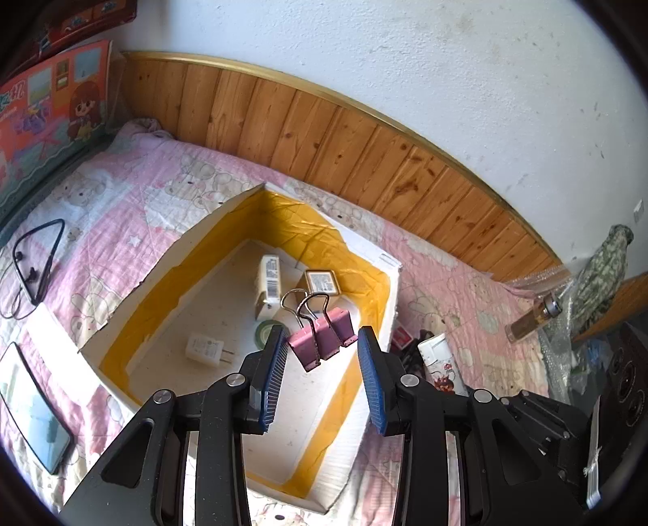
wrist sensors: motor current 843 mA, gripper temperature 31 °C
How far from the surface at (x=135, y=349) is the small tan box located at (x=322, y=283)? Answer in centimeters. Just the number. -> 25.4
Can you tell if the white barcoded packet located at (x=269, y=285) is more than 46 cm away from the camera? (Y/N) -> N
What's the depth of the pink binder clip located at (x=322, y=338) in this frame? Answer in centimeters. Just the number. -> 12.6
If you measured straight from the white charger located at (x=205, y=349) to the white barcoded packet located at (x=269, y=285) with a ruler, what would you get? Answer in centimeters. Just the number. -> 11.1
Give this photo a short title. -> Gripper Over a Box of Small Items
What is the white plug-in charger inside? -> An open box lined with yellow tape
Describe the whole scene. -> A black gripper with blue pads reaches over an open white box with yellow tape, which holds a charger, small boxes and a pink binder clip. The box sits on a pink and white patterned cloth, with a phone and a black cable to the left. Behind it are wood paneling and a pale wall.
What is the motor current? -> 843 mA
